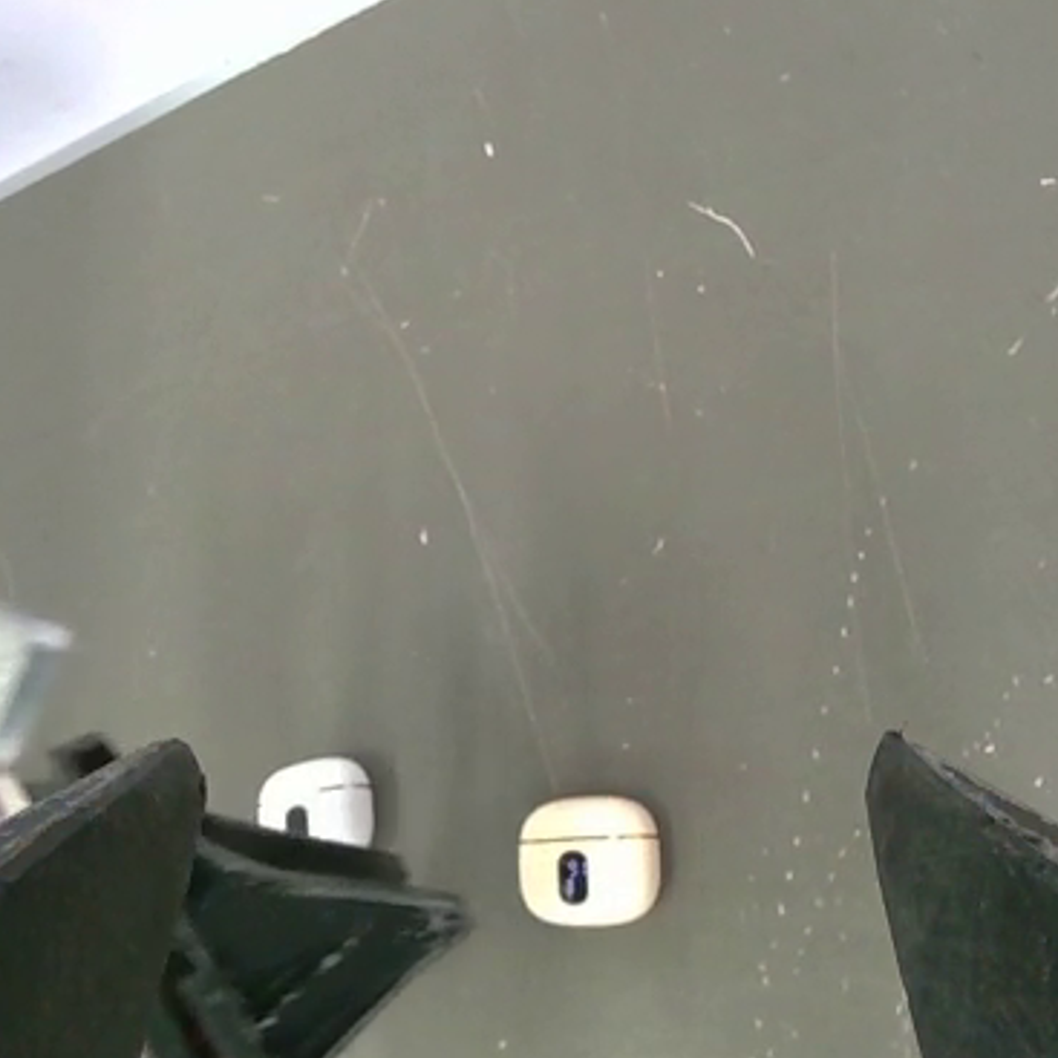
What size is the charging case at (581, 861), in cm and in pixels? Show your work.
Physical size ≈ 5.2 cm
Endpoints: (520, 861), (661, 861)
Size in the image = 661 - 520 = 141 px
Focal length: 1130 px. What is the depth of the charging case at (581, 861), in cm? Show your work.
Distance = focal length * physical size / size in the image = 1130 * 5.2 / 141 = 41.7 cm
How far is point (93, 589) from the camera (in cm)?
59.7
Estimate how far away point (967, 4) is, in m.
0.424
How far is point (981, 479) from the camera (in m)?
0.383
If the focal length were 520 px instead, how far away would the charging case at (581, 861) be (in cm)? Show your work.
Distance = focal length * physical size / size in the image = 520 * 5.2 / 141 = 19.2 cm
